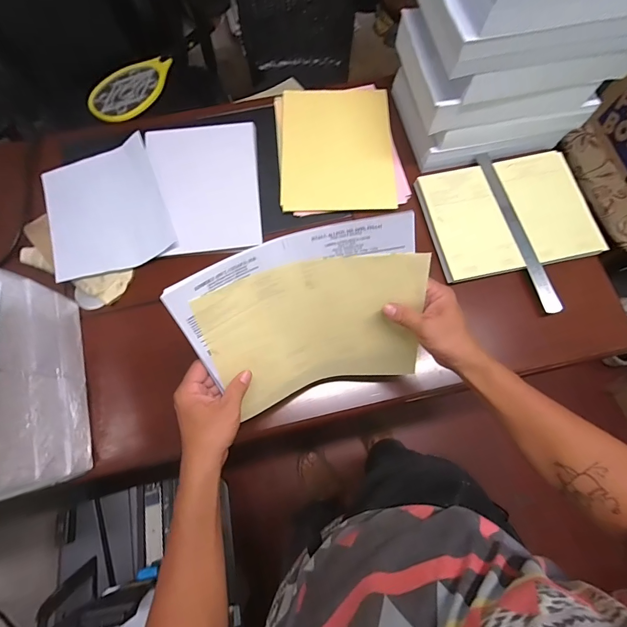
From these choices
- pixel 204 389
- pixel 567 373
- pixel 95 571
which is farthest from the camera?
pixel 567 373

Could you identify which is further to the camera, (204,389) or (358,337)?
(358,337)

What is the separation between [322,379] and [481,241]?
38.7cm

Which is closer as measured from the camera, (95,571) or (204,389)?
(204,389)

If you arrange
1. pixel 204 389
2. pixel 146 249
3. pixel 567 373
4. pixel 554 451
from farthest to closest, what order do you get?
pixel 567 373, pixel 146 249, pixel 204 389, pixel 554 451

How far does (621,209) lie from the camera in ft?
3.357

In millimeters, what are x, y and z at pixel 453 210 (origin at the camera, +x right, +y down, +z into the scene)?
(255, -188, 653)

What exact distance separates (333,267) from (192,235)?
344mm

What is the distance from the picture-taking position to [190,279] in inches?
14.43

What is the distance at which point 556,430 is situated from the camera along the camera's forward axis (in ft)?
1.195

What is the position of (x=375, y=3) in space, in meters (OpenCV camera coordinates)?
(0.297, -1.497, 1.730)

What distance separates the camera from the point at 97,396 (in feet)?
2.022

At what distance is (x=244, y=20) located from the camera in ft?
3.631

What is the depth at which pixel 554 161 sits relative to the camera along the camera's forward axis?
0.676 meters

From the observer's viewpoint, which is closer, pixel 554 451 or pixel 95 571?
pixel 554 451

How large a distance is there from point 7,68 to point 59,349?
42.76 inches

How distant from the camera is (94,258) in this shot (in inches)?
24.49

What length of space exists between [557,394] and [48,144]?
1856 millimetres

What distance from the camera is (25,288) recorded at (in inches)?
20.37

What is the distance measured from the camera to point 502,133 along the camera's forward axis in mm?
719

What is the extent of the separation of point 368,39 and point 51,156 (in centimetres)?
175.9

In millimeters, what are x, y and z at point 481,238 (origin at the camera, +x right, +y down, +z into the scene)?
(305, -136, 650)

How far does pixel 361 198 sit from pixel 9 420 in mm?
625
